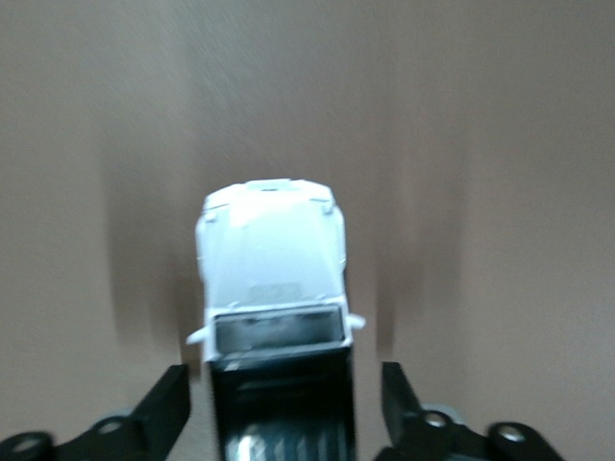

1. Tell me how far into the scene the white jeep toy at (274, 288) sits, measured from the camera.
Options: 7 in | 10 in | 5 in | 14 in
5 in
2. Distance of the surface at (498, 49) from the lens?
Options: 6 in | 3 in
6 in
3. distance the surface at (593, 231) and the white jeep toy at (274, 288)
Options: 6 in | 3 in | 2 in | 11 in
6 in
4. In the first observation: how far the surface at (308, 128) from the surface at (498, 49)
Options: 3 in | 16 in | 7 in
3 in
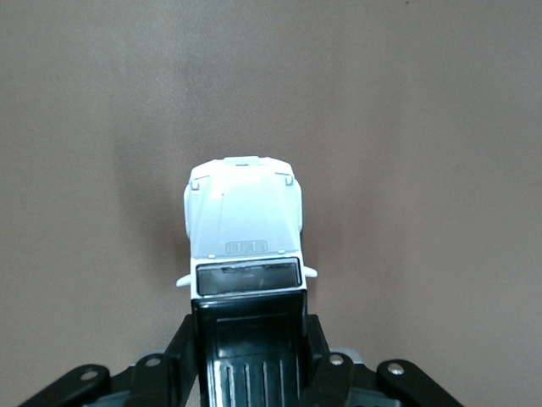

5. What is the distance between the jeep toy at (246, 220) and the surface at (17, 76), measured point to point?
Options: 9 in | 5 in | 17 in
5 in
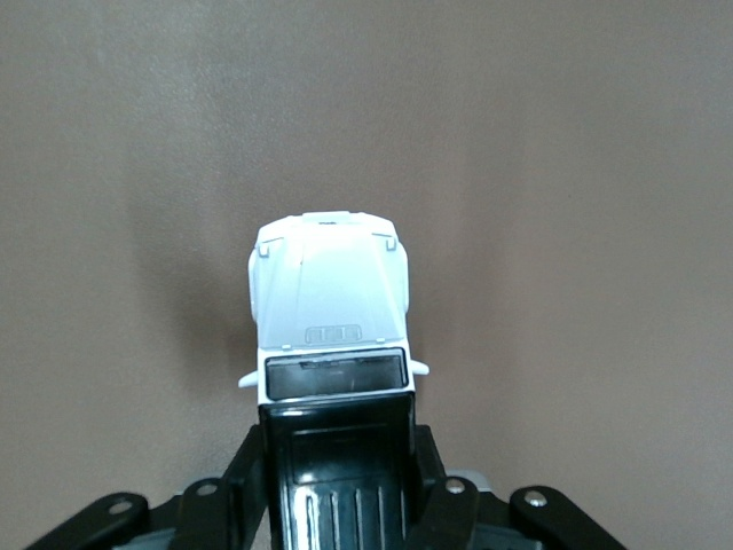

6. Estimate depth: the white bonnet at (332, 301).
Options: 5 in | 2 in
5 in
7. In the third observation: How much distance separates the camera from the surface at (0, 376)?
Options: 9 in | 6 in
6 in
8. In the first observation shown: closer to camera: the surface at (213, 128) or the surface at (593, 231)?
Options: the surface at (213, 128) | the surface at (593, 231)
the surface at (213, 128)
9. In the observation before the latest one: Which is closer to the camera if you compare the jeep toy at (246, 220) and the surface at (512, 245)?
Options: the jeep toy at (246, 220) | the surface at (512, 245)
the jeep toy at (246, 220)
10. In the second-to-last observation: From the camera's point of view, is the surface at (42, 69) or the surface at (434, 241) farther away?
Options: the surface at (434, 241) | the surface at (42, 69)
the surface at (434, 241)
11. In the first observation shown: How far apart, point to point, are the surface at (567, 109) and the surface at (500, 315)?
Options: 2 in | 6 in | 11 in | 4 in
4 in
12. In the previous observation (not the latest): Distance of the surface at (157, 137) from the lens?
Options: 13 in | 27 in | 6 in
6 in
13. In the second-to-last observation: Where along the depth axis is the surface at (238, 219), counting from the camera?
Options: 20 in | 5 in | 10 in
5 in
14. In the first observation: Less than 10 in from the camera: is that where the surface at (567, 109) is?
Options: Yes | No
Yes
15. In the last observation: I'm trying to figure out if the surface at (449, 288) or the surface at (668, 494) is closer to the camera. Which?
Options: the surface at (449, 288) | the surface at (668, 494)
the surface at (449, 288)
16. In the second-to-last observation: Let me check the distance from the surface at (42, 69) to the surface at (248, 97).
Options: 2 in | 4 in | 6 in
4 in
